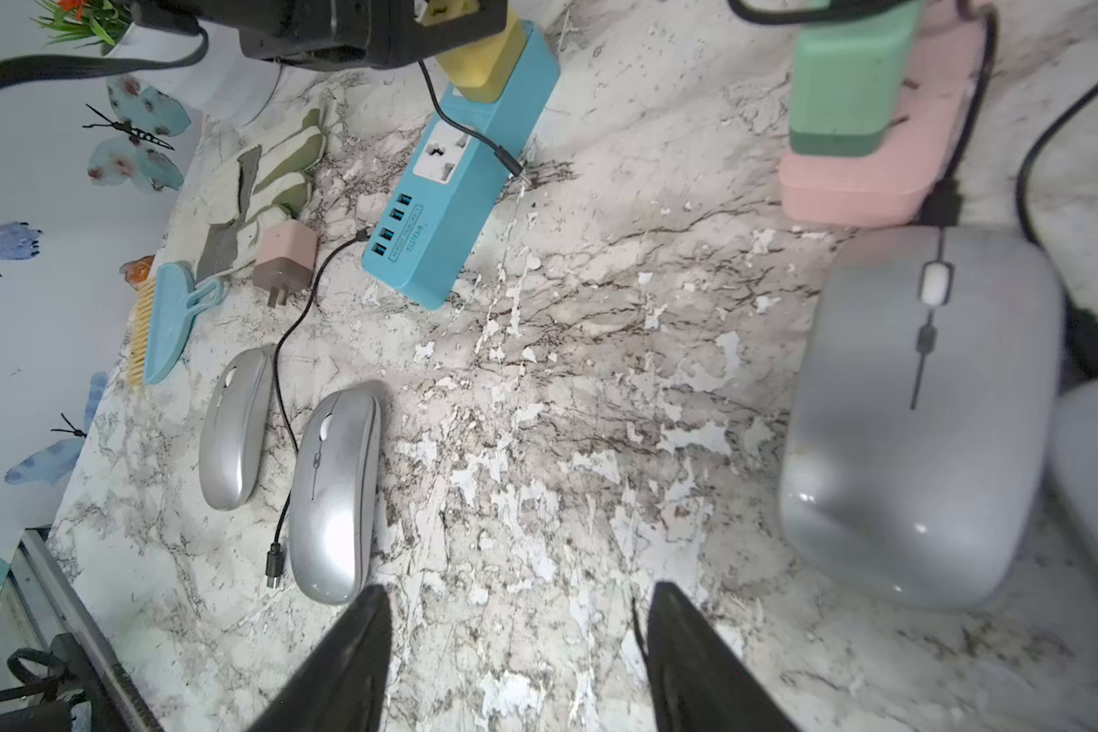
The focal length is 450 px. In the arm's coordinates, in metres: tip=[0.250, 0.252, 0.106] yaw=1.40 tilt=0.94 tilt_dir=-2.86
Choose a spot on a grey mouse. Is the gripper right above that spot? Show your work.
Grey mouse: at (915, 411)
Spot straight below the gripper: (636, 578)
Gap right in the image ≈ 0.091 m
Gap up in the image ≈ 0.047 m
Image right, in the arm's axes = (cos(yaw), sin(yaw)) = (cos(1.40), sin(1.40)) = (0.170, 0.985)
Image up, in the arm's axes = (-sin(yaw), cos(yaw)) = (-0.985, 0.170)
Move = gap right × image right + gap up × image up = 0.091 × (0.170, 0.985) + 0.047 × (-0.985, 0.170) = (-0.031, 0.098) m
New position = tip + move = (0.250, 0.252) + (-0.031, 0.098) = (0.219, 0.350) m
Distance to move = √((-0.031)² + 0.098²) = 0.103 m
Lined up (within 0.02 m)? 0.103 ≥ 0.02, so no
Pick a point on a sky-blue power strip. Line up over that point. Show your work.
Sky-blue power strip: at (472, 189)
Spot straight below the gripper: (636, 578)
Gap right in the image ≈ -0.067 m
Gap up in the image ≈ 0.181 m
Image right, in the arm's axes = (cos(yaw), sin(yaw)) = (cos(1.40), sin(1.40)) = (0.170, 0.985)
Image up, in the arm's axes = (-sin(yaw), cos(yaw)) = (-0.985, 0.170)
Move = gap right × image right + gap up × image up = -0.067 × (0.170, 0.985) + 0.181 × (-0.985, 0.170) = (-0.190, -0.035) m
New position = tip + move = (0.250, 0.252) + (-0.190, -0.035) = (0.060, 0.217) m
Distance to move = √((-0.190)² + (-0.035)²) = 0.193 m
Lined up to begin with (within 0.02 m)? 0.193 ≥ 0.02, so no
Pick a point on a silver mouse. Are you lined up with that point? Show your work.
Silver mouse: at (334, 494)
Spot straight below the gripper: (636, 578)
Gap right in the image ≈ -0.153 m
Gap up in the image ≈ 0.033 m
Image right, in the arm's axes = (cos(yaw), sin(yaw)) = (cos(1.40), sin(1.40)) = (0.170, 0.985)
Image up, in the arm's axes = (-sin(yaw), cos(yaw)) = (-0.985, 0.170)
Move = gap right × image right + gap up × image up = -0.153 × (0.170, 0.985) + 0.033 × (-0.985, 0.170) = (-0.059, -0.145) m
New position = tip + move = (0.250, 0.252) + (-0.059, -0.145) = (0.191, 0.107) m
Distance to move = √((-0.059)² + (-0.145)²) = 0.157 m
Lined up (within 0.02 m)? 0.157 ≥ 0.02, so no
